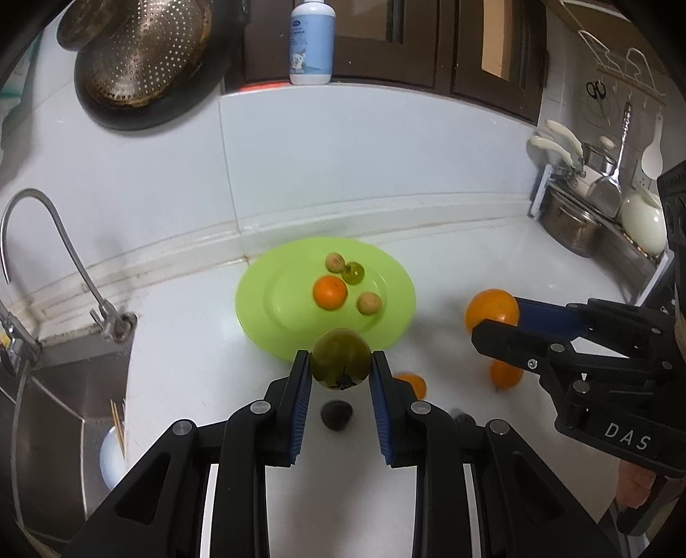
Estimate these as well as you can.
Comparing closeness to the camera, which of these claims is accurate: the larger orange seen at (496, 304) is nearer or the dark wrinkled fruit seen at (337, 413) is nearer? Return JSON.
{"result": "the larger orange is nearer"}
Is the dark wrinkled fruit seen at (337, 413)'s pixel column index in the image higher than the larger orange seen at (496, 304)'s? Return JSON.
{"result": "no"}
After turning this image 90 degrees to the left, is the larger orange seen at (496, 304) in the bottom or top half? Return JSON.
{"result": "top"}
